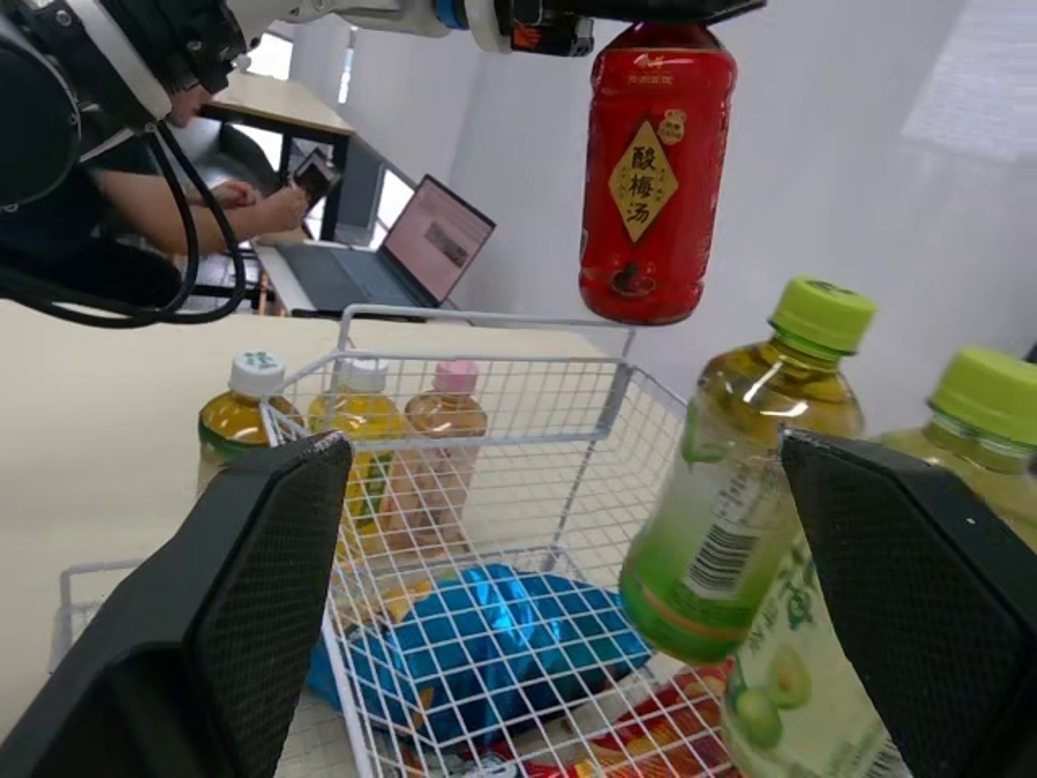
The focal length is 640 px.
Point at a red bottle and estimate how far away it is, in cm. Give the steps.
Position in the image: (657, 170)
Edge pixels: (588, 169), (719, 177)
Size in the image = sqrt((719 - 588)^2 + (177 - 169)^2) = 131 px
Real size ≈ 4.5 cm
Depth = focal length * real size / size in the image = 640 * 4.5 / 131 = 22.0 cm
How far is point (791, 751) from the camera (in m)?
0.193
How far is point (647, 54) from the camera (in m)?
0.200
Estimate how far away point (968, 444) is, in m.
0.163
